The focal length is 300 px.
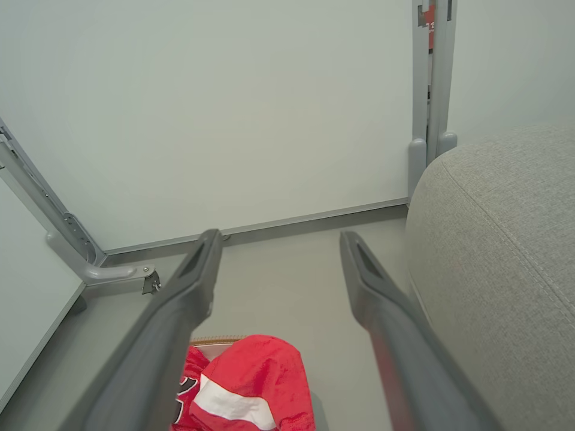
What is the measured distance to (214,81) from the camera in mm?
619

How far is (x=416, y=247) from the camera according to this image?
471 millimetres

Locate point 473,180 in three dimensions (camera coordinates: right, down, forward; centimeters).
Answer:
(22.7, -4.3, 36.9)

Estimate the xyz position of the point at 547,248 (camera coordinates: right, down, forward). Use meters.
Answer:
(0.228, 0.029, 0.265)

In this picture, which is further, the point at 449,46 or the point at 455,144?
the point at 455,144

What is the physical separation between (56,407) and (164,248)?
466mm

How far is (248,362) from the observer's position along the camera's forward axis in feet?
1.314

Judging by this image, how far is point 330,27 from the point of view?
1.867 feet

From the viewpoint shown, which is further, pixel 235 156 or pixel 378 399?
pixel 235 156

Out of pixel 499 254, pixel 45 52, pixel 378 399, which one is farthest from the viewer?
pixel 45 52

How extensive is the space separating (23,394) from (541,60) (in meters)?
1.361

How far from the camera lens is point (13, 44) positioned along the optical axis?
55.8cm

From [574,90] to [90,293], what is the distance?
135.2 cm

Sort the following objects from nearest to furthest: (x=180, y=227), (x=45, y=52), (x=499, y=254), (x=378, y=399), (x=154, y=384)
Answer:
1. (x=154, y=384)
2. (x=499, y=254)
3. (x=378, y=399)
4. (x=45, y=52)
5. (x=180, y=227)

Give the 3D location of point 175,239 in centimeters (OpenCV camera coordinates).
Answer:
(-33.9, 7.2, 86.9)

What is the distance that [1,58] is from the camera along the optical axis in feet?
1.875

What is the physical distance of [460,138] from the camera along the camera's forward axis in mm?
697

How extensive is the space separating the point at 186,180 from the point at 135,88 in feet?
0.790

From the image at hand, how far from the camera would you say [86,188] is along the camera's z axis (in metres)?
0.766

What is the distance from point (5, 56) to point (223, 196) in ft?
1.867

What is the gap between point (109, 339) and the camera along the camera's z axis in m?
0.716

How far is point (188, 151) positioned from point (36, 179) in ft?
1.415
